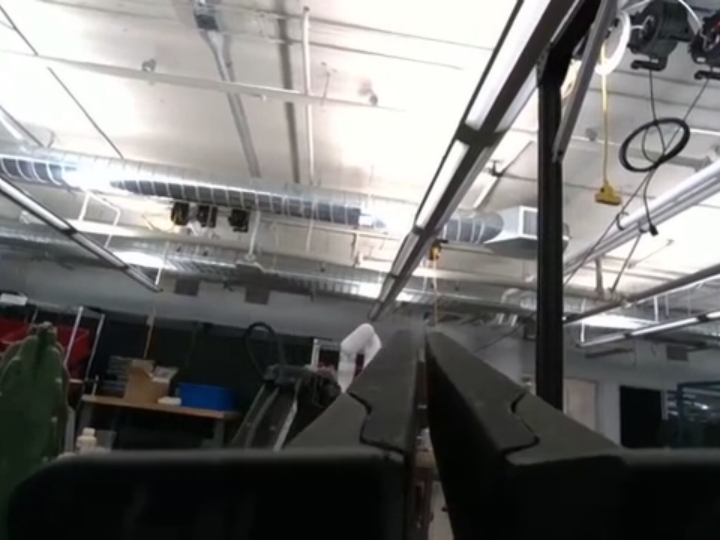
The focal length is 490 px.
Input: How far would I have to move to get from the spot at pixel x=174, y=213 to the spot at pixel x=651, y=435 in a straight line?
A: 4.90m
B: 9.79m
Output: A
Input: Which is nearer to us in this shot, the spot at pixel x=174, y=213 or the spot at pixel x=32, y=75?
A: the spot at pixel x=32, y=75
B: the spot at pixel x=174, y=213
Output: A
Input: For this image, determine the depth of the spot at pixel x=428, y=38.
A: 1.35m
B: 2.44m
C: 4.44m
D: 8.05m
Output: B
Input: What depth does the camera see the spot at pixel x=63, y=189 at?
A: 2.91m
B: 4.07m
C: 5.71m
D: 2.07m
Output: B
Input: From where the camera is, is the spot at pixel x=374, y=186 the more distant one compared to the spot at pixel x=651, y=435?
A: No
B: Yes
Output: A
